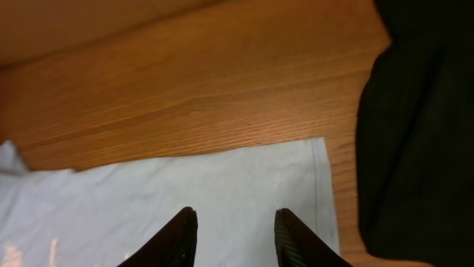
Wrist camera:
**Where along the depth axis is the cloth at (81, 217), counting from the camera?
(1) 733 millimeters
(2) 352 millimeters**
(2) 352 millimeters

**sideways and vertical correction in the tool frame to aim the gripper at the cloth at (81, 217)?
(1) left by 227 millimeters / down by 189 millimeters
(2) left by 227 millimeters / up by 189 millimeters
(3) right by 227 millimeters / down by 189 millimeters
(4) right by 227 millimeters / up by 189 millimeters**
(1) left by 227 millimeters / down by 189 millimeters

